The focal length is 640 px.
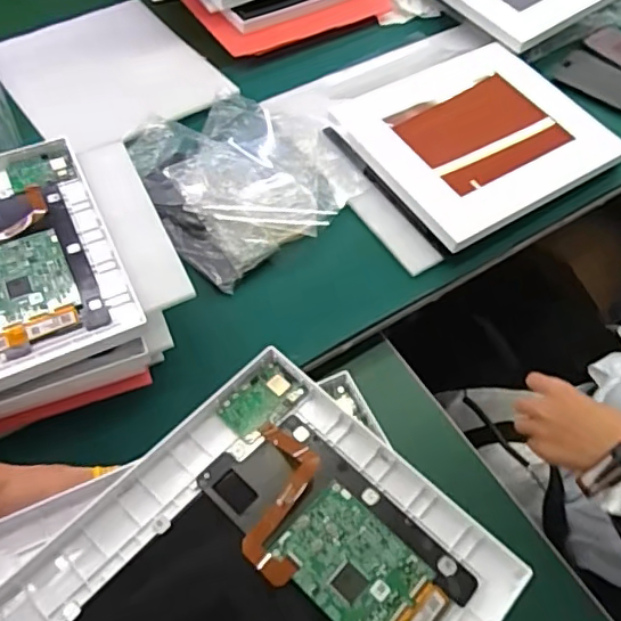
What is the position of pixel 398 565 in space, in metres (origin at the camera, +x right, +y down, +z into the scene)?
(0.061, 0.176, 0.444)

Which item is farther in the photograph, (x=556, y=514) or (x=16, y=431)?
(x=556, y=514)

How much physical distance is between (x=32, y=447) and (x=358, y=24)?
78.5cm

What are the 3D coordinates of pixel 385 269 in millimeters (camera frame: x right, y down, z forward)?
(86, -47, 723)

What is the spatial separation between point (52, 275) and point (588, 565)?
2.105 ft

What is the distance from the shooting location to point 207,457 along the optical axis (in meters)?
0.490

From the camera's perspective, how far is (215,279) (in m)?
0.711

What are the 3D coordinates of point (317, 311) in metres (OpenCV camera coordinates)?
(0.007, 0.001, 0.693)

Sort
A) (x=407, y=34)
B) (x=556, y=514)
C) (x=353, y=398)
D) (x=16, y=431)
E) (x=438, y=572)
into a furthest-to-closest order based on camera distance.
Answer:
(x=407, y=34)
(x=556, y=514)
(x=16, y=431)
(x=353, y=398)
(x=438, y=572)

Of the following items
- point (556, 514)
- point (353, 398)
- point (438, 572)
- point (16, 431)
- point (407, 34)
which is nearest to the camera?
point (438, 572)

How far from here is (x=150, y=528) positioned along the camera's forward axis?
459mm

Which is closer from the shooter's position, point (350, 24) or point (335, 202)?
point (335, 202)

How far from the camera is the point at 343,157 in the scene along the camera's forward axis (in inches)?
31.83

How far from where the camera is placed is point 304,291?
70.6cm

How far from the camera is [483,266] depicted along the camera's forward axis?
74.6cm

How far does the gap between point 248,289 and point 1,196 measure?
28.0 centimetres

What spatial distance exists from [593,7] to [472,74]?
284 mm

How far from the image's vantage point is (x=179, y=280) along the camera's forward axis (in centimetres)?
62.0

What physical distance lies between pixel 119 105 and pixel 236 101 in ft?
0.753

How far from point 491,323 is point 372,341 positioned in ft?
1.473

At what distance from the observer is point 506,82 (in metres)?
0.851

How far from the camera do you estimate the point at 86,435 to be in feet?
2.065

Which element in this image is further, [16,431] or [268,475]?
[16,431]
